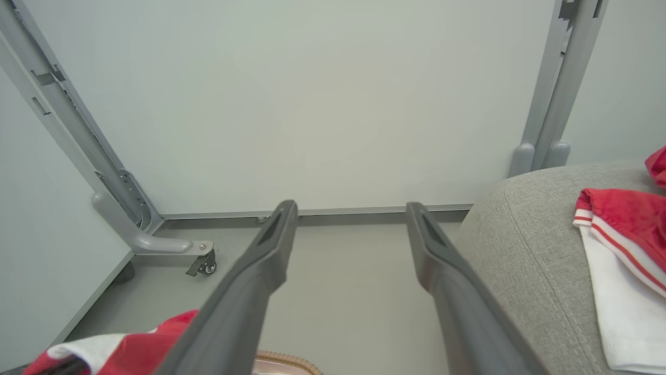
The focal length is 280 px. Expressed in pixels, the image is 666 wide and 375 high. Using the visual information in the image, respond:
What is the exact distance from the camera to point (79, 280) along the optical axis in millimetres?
563

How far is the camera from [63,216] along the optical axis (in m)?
0.540

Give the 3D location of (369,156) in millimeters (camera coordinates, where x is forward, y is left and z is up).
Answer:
(606, -81, 68)

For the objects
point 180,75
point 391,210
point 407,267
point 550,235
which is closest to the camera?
point 550,235

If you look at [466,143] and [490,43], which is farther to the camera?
[466,143]

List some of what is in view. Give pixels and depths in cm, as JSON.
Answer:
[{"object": "pale wall", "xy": [320, 98], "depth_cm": 54.3}]

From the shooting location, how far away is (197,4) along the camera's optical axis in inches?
18.38

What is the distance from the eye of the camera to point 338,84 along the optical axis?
20.57 inches

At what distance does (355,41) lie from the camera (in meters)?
0.474

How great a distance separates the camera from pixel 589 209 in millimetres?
225

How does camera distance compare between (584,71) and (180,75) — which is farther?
(180,75)

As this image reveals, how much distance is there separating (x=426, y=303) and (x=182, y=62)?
2.232 ft

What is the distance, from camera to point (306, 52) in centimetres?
49.5

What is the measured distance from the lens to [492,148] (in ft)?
1.833

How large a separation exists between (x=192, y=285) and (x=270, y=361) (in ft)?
1.311

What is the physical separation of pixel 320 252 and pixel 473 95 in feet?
1.611

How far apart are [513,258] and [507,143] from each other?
0.384 metres

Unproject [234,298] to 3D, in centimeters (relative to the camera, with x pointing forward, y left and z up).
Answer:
(6.9, 2.5, -2.8)
